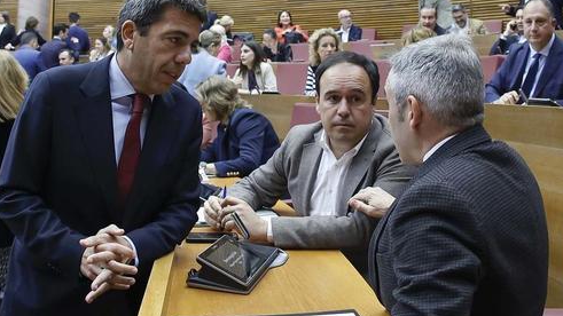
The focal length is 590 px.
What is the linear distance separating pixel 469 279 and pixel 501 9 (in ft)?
26.8

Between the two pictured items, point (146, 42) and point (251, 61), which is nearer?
point (146, 42)

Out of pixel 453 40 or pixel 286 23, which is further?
pixel 286 23

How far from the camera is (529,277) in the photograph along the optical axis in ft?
3.38

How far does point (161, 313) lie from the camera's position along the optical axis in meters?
1.04

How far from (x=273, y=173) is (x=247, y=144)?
3.60 ft

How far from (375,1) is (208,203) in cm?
855

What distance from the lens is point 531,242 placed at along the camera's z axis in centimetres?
102

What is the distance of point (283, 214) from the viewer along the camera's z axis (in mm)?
2053

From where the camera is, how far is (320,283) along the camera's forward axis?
4.47 feet

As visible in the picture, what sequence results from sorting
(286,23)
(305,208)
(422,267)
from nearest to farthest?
(422,267), (305,208), (286,23)

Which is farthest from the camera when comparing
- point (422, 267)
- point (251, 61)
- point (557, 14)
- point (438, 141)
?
point (557, 14)

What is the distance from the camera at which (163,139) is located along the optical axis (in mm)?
1487

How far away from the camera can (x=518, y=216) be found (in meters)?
1.01

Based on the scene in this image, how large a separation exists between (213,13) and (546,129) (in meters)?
8.00

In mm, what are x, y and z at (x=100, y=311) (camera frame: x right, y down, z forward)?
(-450, 382, 1468)

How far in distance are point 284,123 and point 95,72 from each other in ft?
10.2

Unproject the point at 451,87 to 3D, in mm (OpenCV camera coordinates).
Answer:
(310, -129, 1073)

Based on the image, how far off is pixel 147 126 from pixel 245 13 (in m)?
9.65

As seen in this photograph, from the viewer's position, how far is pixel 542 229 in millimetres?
1083

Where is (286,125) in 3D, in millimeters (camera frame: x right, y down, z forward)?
(35, -252, 4512)

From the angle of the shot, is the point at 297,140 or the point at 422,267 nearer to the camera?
the point at 422,267

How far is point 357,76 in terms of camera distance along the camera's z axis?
182 cm
